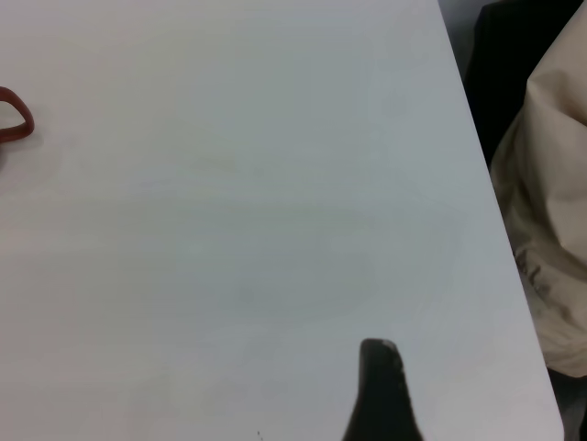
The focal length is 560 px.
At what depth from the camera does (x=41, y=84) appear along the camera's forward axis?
0.581m

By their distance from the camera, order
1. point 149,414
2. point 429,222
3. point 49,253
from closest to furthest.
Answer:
point 149,414, point 49,253, point 429,222

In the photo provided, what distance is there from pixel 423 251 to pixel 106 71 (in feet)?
1.245

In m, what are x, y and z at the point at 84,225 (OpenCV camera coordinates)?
(-0.185, 0.000, 0.511)

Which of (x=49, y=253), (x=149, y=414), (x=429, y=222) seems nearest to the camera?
(x=149, y=414)

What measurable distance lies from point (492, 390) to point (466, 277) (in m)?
0.104

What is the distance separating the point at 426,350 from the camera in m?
0.492

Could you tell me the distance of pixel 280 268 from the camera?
1.683 feet

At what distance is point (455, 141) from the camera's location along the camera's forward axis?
2.001ft

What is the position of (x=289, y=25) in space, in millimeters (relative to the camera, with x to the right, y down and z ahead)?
(1, -237, 665)

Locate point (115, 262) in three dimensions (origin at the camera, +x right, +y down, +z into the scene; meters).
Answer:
(-0.154, 0.033, 0.498)

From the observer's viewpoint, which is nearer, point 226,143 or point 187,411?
point 187,411

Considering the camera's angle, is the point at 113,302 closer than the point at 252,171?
Yes

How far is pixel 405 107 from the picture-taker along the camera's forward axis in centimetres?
62.5

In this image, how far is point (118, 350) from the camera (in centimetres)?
46.2

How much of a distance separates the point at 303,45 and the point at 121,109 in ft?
0.728

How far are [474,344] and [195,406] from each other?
0.248 meters

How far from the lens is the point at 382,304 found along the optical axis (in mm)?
508

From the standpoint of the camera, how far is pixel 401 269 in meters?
0.527

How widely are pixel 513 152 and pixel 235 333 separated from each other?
0.492 m

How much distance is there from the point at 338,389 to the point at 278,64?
36.2cm

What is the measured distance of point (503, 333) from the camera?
1.669 feet

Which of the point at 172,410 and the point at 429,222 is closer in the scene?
the point at 172,410
